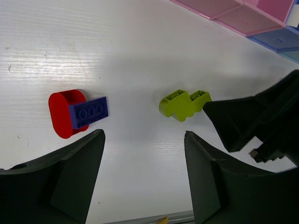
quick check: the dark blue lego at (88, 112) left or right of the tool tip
Left.
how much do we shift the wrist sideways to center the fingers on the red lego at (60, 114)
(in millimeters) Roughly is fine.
Left 110 millimetres.
